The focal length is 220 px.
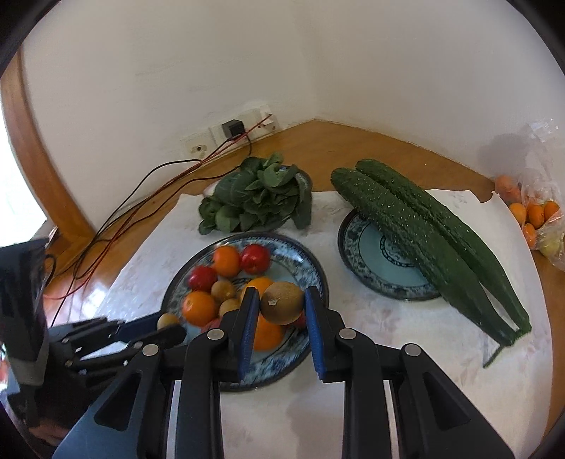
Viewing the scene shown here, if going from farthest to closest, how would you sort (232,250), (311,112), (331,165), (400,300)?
1. (311,112)
2. (331,165)
3. (232,250)
4. (400,300)

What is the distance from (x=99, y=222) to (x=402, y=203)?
67.2 cm

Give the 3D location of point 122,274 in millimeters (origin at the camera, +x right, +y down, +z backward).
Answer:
(-271, 64, -290)

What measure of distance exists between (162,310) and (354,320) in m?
0.195

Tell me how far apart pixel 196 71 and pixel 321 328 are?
0.596 meters

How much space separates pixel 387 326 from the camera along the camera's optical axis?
0.521 ft

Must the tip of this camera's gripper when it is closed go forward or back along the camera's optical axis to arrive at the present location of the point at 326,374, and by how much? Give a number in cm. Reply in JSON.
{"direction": "back", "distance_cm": 6.5}

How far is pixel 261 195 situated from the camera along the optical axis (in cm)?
25.1

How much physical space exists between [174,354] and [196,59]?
0.604 metres

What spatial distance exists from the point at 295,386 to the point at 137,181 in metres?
0.569

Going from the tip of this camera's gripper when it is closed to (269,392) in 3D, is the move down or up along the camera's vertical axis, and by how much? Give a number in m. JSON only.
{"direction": "down", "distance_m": 0.088}

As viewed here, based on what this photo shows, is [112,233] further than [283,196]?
Yes

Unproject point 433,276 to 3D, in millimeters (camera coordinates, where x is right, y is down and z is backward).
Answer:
(120, 31, -141)

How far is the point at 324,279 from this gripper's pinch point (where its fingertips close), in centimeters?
6.8

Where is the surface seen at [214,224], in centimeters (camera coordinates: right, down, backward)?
(-9.1, -1.7, -28.5)

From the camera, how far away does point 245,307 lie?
0.099 metres

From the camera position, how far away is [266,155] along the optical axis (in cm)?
48.9

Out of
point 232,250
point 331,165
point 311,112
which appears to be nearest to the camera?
point 232,250

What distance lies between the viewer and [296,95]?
56.5cm

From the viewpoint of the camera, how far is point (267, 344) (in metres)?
0.152

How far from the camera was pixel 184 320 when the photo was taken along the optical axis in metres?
0.201

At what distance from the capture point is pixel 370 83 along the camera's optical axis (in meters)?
0.384

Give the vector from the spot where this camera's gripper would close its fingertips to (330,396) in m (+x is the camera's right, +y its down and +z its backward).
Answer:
(0.035, 0.085, -0.001)

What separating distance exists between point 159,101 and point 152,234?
334mm

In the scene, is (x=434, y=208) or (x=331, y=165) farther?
(x=331, y=165)

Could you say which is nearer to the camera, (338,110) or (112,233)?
(112,233)

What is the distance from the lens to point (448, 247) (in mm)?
138
